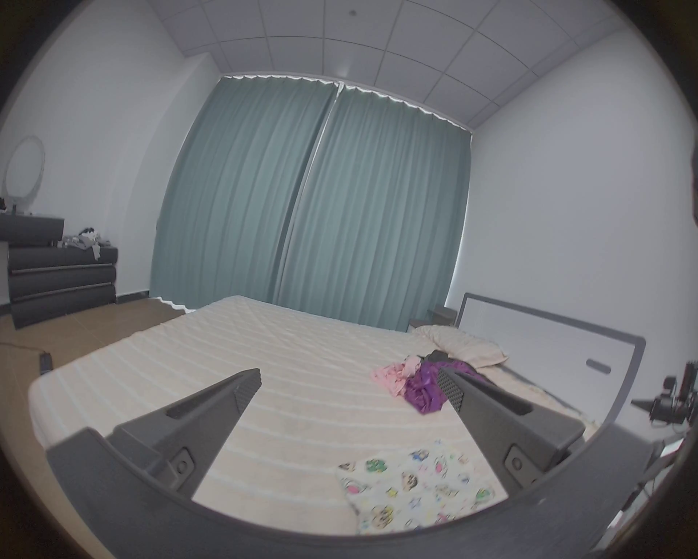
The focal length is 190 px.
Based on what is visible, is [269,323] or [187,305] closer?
[269,323]

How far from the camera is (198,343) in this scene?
61.3 cm

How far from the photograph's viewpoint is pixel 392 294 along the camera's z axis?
1.86 meters

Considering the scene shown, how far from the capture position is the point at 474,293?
1529mm

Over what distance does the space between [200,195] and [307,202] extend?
1.18 meters

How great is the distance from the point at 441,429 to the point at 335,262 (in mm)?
1511

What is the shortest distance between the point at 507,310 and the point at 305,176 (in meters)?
2.04

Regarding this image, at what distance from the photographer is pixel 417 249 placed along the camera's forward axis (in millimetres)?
1844

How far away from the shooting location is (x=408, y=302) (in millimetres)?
1898

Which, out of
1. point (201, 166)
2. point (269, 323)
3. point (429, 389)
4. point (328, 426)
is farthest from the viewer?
point (201, 166)

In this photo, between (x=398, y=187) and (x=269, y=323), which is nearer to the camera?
(x=269, y=323)

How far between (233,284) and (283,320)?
0.94 m

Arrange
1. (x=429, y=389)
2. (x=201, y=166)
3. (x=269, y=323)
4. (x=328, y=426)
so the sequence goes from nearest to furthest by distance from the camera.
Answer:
(x=328, y=426) < (x=429, y=389) < (x=269, y=323) < (x=201, y=166)

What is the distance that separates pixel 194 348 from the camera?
57.1cm

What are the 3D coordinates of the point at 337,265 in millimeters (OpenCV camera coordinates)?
(-92, -135, 1773)

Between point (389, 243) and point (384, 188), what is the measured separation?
549 mm

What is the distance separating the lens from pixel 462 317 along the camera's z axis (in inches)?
61.77

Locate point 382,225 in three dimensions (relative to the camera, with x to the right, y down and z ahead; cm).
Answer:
(33.5, -52.3, 177.4)

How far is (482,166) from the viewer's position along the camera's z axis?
1.59 m

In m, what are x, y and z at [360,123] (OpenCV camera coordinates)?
(0.132, -1.659, 1.650)

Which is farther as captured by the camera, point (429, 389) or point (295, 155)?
point (295, 155)

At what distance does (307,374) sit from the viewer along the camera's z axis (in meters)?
0.66

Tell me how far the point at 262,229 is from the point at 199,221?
74.1cm
